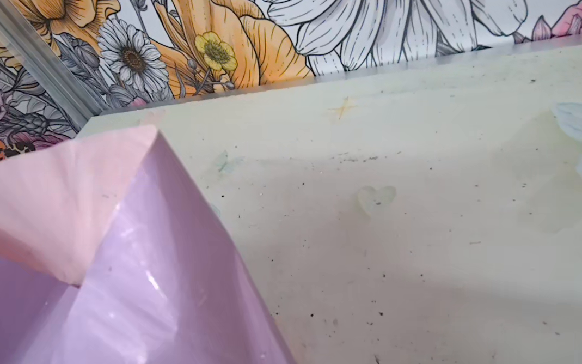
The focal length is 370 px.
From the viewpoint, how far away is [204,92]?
0.631 metres

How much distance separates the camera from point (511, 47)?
0.403 metres

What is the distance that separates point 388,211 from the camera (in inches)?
12.06

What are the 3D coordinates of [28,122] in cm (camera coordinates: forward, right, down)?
(68.0, -47.7, -9.7)

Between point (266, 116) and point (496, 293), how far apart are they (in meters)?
0.326

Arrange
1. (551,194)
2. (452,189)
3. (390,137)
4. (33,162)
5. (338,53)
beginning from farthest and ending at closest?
(338,53) > (390,137) > (452,189) > (551,194) > (33,162)

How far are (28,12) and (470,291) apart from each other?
0.763 metres

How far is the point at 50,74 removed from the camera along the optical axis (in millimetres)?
706

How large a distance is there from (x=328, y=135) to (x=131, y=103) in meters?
0.480

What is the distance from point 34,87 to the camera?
695 millimetres

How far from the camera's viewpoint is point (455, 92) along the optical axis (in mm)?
371

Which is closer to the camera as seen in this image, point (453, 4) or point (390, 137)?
point (390, 137)

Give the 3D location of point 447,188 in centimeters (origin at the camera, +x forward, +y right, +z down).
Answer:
(30.0, 12.6, 0.7)

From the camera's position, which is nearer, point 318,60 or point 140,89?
point 318,60

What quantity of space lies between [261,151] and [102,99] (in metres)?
0.474

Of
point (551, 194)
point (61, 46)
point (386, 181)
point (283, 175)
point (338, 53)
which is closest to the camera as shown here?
point (551, 194)

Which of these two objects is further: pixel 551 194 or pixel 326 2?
pixel 326 2

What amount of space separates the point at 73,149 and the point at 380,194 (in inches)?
9.60

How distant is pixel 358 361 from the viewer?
9.15 inches

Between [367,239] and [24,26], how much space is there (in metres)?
0.694

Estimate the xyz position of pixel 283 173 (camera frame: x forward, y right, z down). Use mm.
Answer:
(391, -8, -5)

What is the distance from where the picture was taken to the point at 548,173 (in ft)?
0.903

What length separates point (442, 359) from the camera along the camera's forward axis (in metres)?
0.215
